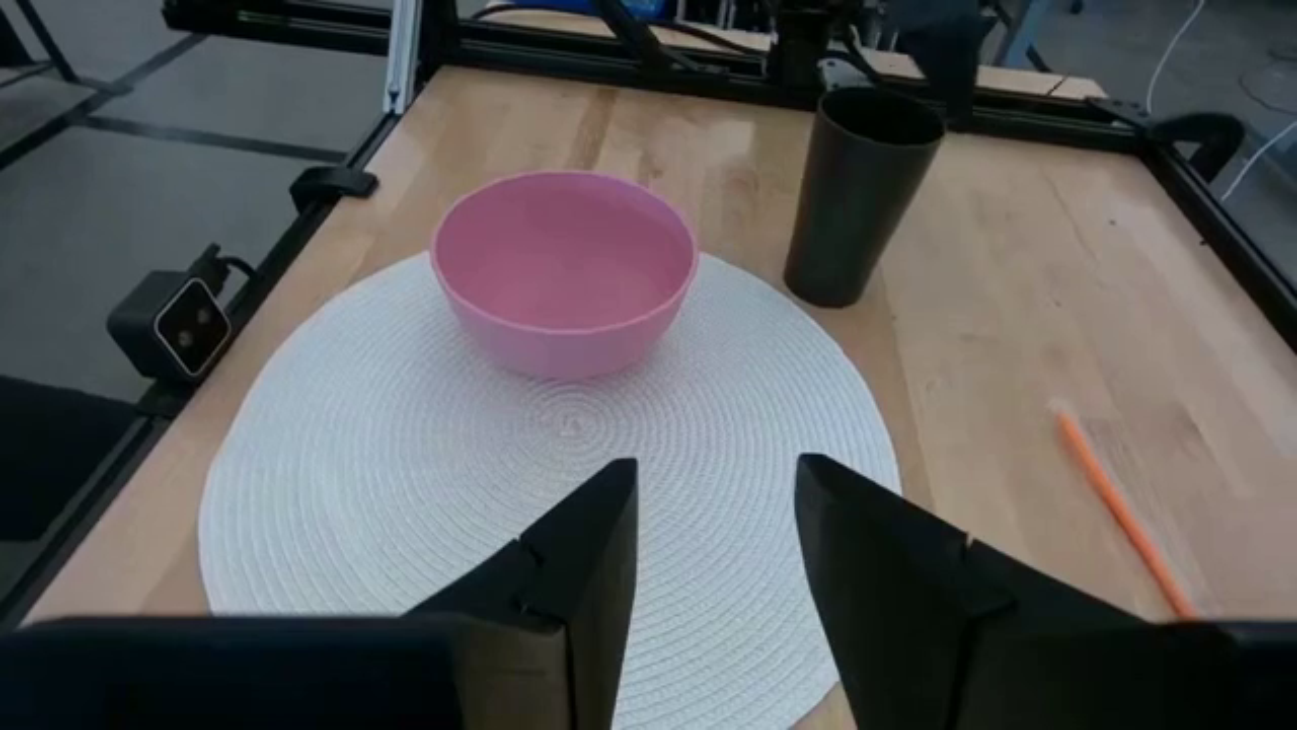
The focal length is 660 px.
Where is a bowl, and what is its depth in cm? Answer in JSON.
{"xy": [568, 264], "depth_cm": 43.4}
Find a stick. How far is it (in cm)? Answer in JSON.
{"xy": [1115, 505], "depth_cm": 36.4}
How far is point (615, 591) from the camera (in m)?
0.08
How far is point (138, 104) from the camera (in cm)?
212.5
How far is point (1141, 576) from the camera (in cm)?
33.8
